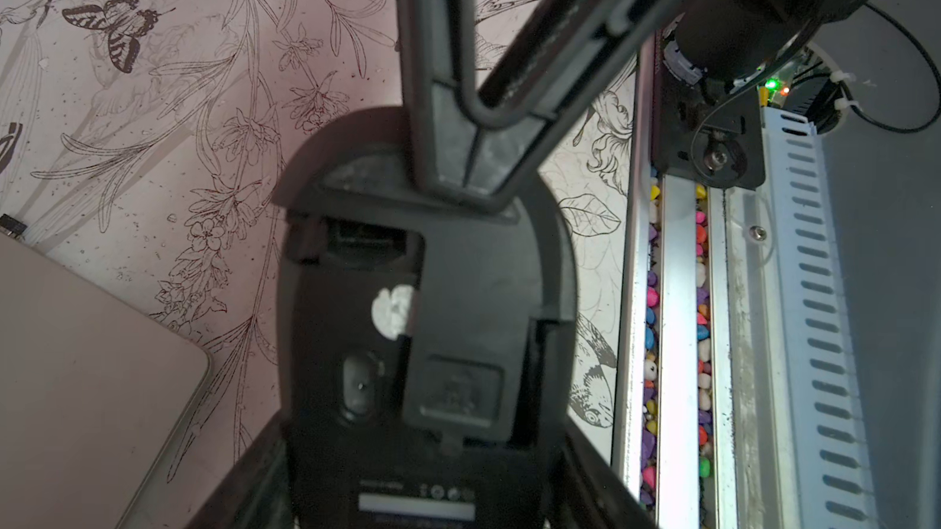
the wireless mouse receiver @ (366, 242) distance (gripper tips) = 5 cm
alignment offset from the gripper's centerline to the black oval mouse @ (464, 302) = 1 cm to the right; 4 cm up
measured depth of the black oval mouse @ (464, 302) = 7 cm
